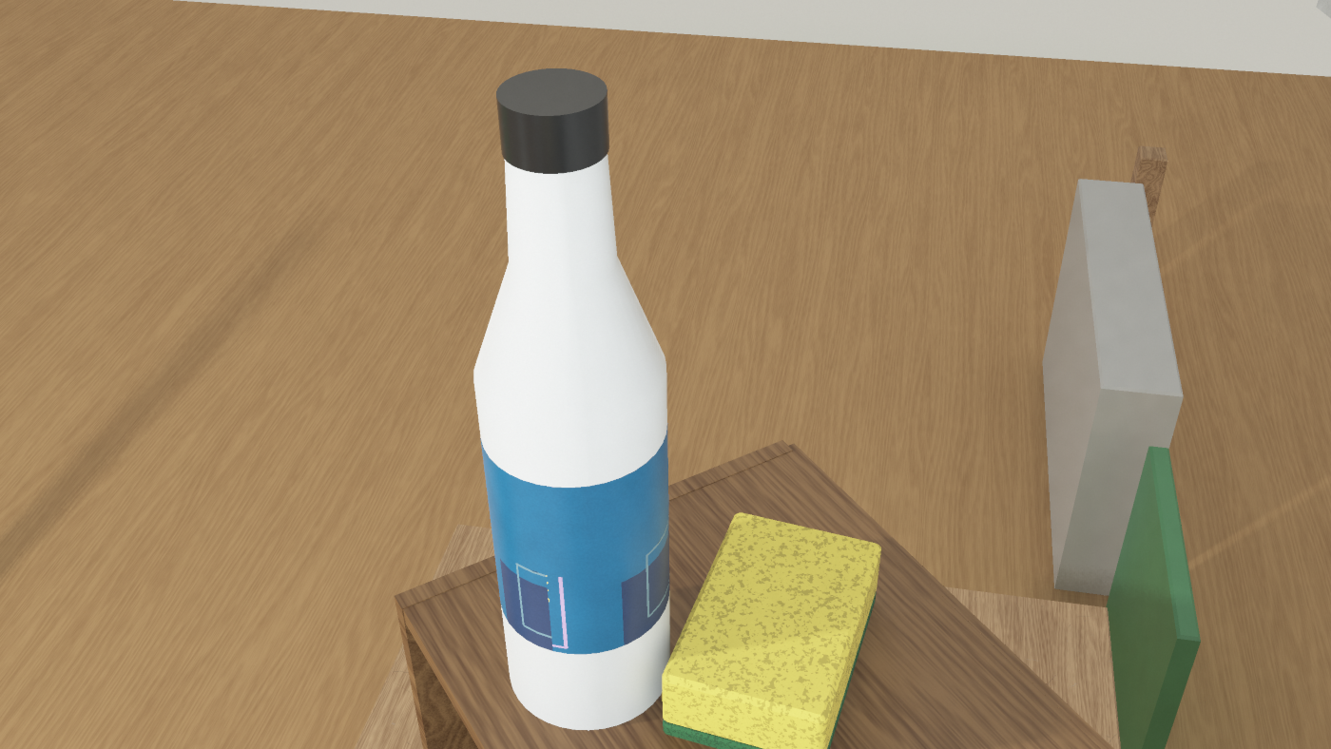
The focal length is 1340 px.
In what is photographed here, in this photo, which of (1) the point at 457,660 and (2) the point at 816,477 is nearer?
(1) the point at 457,660

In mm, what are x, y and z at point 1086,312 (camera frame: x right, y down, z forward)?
(755, -112, 2399)

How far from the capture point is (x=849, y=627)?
47.2 cm

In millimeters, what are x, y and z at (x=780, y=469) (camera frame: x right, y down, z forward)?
(50, 42, 587)

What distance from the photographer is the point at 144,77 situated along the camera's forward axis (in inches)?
167.58

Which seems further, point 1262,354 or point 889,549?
point 1262,354

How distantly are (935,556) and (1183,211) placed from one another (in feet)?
5.019

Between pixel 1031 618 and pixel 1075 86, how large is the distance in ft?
10.321

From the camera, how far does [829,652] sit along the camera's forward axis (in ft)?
1.518

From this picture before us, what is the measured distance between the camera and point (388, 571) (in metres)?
2.483

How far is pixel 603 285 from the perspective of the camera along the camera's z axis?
38.5 cm

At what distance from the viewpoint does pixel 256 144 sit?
3.878m

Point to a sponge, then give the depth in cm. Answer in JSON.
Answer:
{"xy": [771, 638], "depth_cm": 46.8}

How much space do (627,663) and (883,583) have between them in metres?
0.123

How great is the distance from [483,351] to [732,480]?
20.2cm

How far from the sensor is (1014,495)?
263.2cm

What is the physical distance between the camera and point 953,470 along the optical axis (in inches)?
106.10

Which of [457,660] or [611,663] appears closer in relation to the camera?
[611,663]
